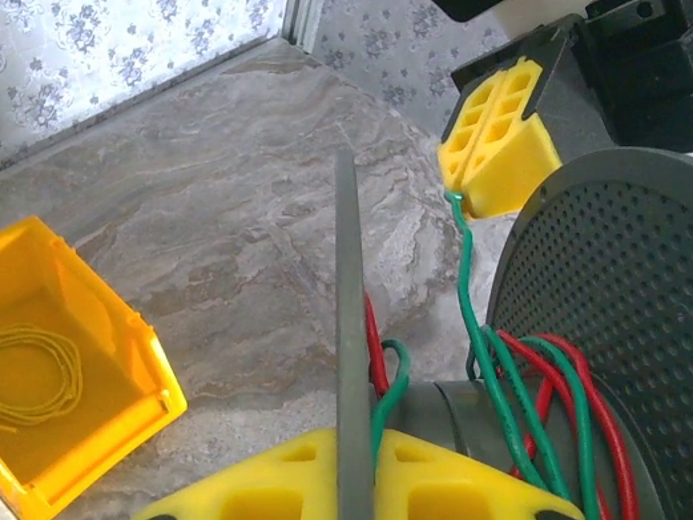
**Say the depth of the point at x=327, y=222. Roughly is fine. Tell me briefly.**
575 mm from the camera.

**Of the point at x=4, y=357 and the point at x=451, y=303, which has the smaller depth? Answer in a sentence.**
The closer one is the point at x=4, y=357.

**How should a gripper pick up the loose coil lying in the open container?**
Pinch several loops together, lift gently.

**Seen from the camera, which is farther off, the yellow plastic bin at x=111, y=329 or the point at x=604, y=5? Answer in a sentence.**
The more distant is the yellow plastic bin at x=111, y=329.

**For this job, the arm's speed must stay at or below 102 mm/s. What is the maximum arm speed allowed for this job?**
The maximum arm speed allowed is 102 mm/s.

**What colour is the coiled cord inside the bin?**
The coiled cord is yellow.

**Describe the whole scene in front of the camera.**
The view looks down at a marbled floor beside a wall with a floral pattern. An open bin with a coil of cord in it sits on the left, while a dark perforated round object and red and green cables are on the right. Yellow gripper parts and a grey bar reach in from the bottom edge.

